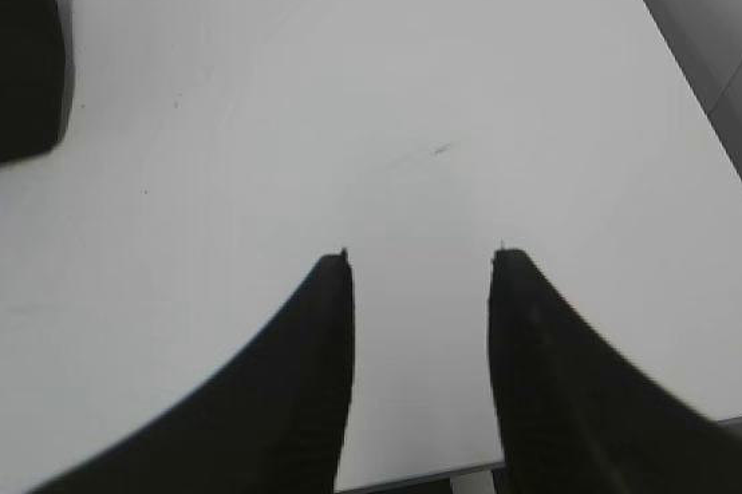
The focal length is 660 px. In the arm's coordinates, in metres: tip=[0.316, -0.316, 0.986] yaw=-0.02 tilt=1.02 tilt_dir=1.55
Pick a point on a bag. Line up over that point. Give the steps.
Bag: pixel (28, 47)
Going straight down, the gripper lands at: (413, 491)
Gap right in the image ≈ -0.211 m
Gap up in the image ≈ 0.218 m
Image right, in the arm's axes = (cos(yaw), sin(yaw)) = (cos(-0.02), sin(-0.02)) = (1.000, -0.020)
Image up, in the arm's axes = (-sin(yaw), cos(yaw)) = (0.020, 1.000)
Move = gap right × image right + gap up × image up = -0.211 × (1.000, -0.020) + 0.218 × (0.020, 1.000) = (-0.207, 0.222) m
Goal = tip + move = (0.316, -0.316) + (-0.207, 0.222) = (0.109, -0.094) m
Length of the move = √((-0.207)² + 0.222²) = 0.304 m
Lined up to begin with (within 0.02 m)? 0.304 ≥ 0.02, so no
